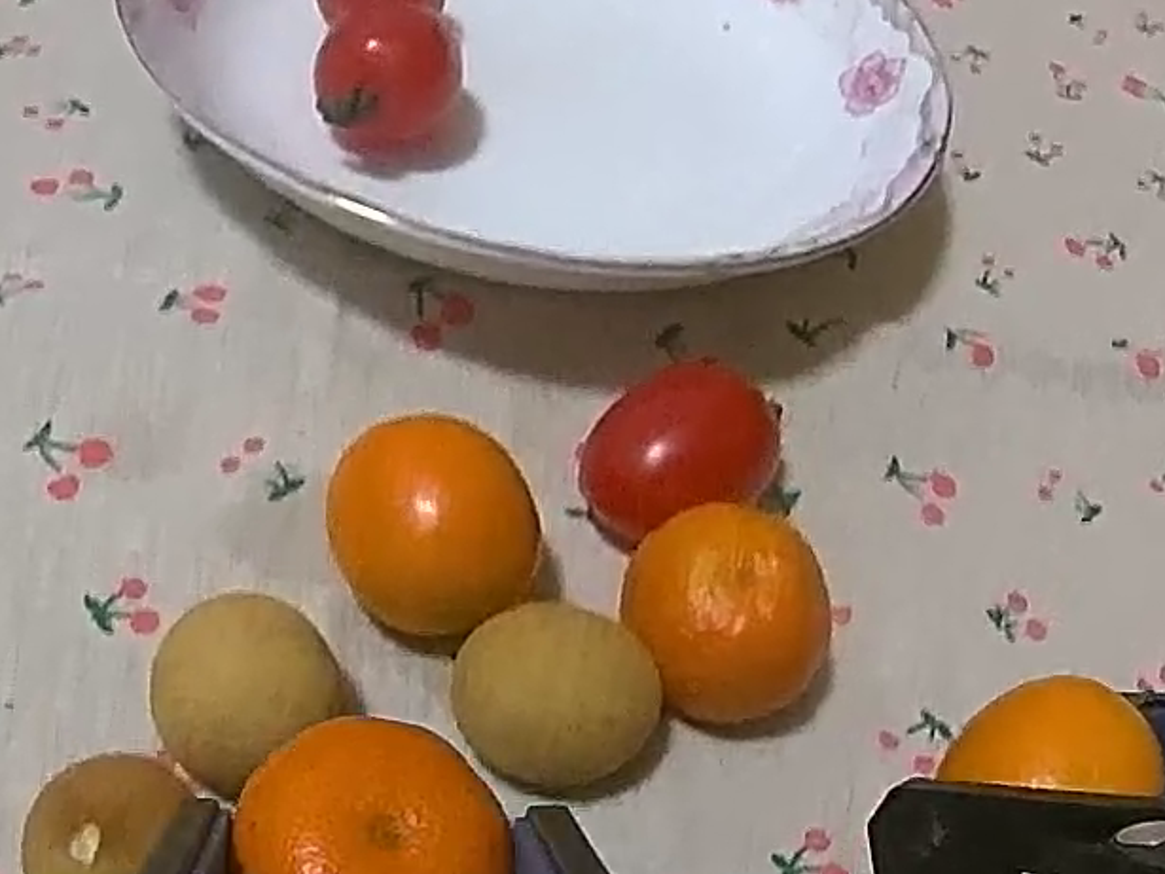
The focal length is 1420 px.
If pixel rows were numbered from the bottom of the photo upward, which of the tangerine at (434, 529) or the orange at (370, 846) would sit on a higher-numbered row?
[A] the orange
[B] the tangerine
[B]
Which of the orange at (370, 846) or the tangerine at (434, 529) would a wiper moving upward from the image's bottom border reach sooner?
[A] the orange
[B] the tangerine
[A]
